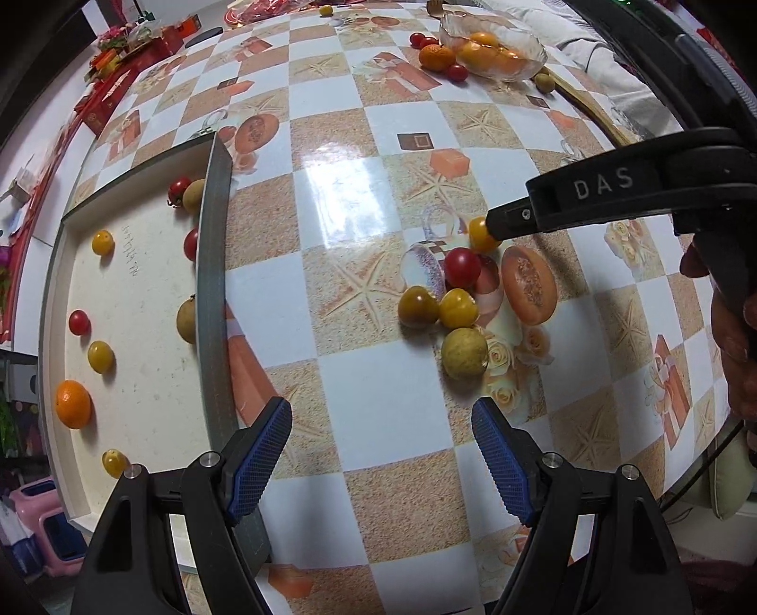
1. Planning a pinch grasp on the yellow cherry tomato at x=458, y=310: how wide is it, in mm?
Around 20 mm.
